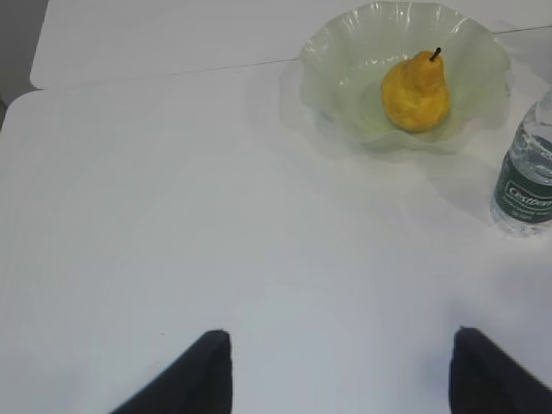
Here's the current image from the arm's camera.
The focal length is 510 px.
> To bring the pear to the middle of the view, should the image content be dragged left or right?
Left.
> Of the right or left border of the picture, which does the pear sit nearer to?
Right.
